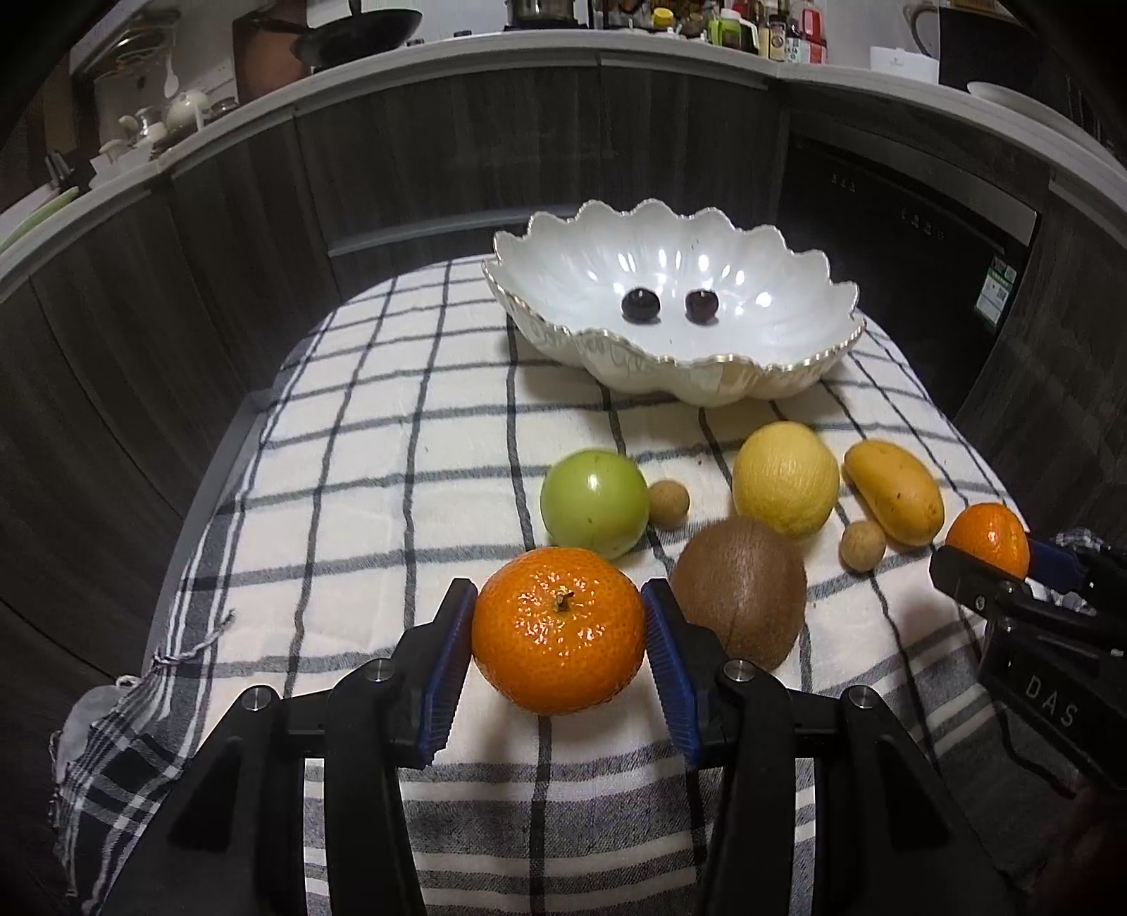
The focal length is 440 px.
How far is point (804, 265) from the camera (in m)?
0.306
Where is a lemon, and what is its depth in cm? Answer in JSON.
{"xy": [786, 478], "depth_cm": 17.2}
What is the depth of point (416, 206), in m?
0.717
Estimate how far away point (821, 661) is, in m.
0.158
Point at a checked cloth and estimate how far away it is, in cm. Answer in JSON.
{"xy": [367, 494], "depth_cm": 22.9}
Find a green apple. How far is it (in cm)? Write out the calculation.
Location: (594, 502)
Edge pixels: (541, 485), (649, 516)
Span in pixels = sqrt((649 - 541)**2 + (516 - 485)**2) = 112 px
Real span ~ 4.8 cm
Depth = focal length * real span / span in pixels = 440 * 4.8 / 112 = 18.9 cm
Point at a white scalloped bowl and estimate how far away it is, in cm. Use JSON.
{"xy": [677, 370], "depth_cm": 21.1}
